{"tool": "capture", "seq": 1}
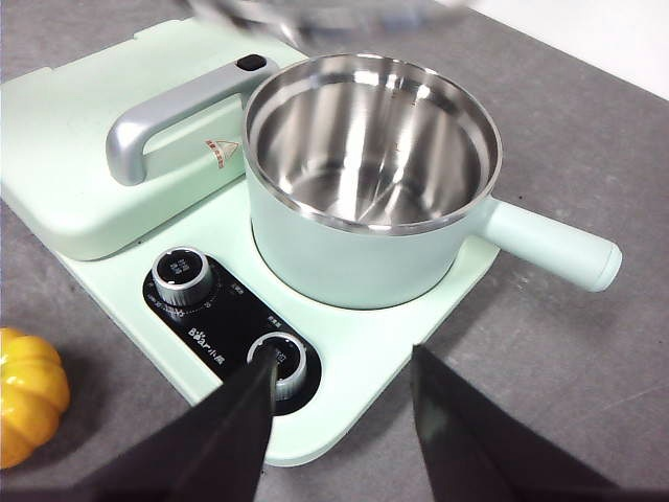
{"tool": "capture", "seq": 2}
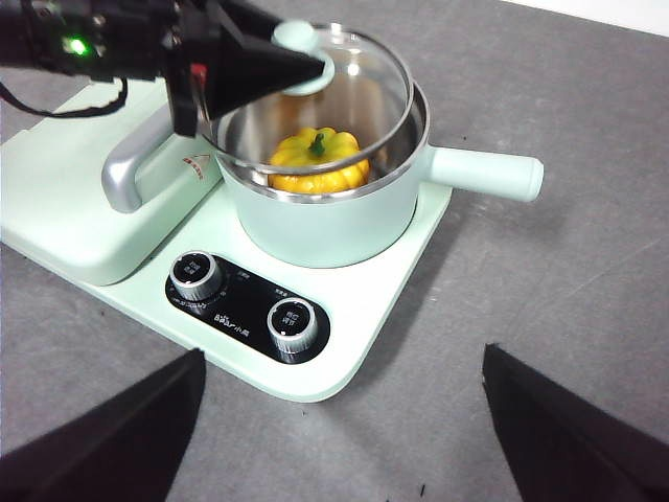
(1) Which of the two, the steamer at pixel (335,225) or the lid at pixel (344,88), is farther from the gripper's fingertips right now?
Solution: lid
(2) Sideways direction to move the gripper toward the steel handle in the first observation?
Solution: left
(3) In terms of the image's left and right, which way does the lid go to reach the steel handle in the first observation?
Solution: right
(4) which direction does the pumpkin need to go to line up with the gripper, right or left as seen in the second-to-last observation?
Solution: right
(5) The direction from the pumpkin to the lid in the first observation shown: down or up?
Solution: up
